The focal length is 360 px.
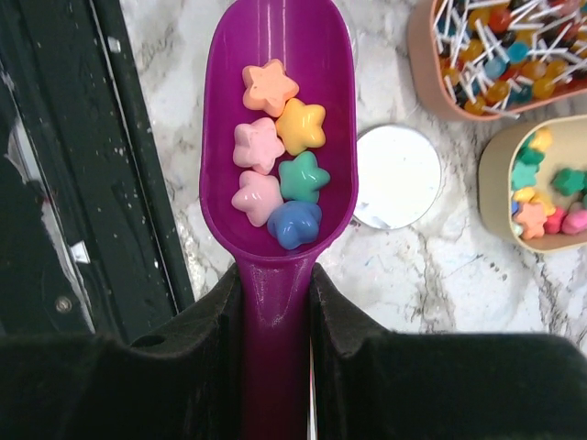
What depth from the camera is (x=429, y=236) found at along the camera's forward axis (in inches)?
12.15

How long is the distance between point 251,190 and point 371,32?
0.20m

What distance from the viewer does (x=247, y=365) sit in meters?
0.11

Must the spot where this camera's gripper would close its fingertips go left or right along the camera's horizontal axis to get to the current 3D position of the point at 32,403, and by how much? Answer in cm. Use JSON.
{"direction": "left", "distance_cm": 1.6}

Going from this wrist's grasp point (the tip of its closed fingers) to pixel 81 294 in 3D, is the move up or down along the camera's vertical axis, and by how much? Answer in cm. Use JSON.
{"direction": "down", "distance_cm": 3.6}

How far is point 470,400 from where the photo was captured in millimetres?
30

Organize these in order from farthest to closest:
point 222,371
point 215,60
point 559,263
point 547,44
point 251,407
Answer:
point 559,263 > point 547,44 > point 215,60 > point 251,407 > point 222,371

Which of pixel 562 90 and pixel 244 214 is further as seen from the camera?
pixel 562 90

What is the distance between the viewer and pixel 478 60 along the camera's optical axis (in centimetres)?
26.1

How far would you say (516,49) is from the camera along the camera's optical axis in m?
0.26

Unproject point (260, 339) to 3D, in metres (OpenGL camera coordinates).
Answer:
(-0.012, -0.037, -0.115)

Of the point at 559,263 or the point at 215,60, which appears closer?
the point at 215,60

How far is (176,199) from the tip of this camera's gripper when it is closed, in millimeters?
153

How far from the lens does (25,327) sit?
269 millimetres

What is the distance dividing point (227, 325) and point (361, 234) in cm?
22.5

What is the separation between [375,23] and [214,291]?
0.25 metres

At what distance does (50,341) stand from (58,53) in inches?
10.96

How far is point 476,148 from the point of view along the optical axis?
0.979 feet

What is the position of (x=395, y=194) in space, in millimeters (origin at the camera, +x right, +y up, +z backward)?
(79, 22, -286)

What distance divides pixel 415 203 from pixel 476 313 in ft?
0.43

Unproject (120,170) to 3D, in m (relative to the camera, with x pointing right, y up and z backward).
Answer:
(-0.129, 0.038, -0.262)

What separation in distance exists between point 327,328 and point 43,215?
0.26 meters

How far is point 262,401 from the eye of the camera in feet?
0.37

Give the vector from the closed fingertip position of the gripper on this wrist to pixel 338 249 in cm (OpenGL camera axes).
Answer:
(4.1, -0.3, -15.0)

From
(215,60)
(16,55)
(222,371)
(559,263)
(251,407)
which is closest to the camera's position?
(222,371)

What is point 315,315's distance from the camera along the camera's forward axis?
0.10m

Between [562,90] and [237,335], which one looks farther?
[562,90]
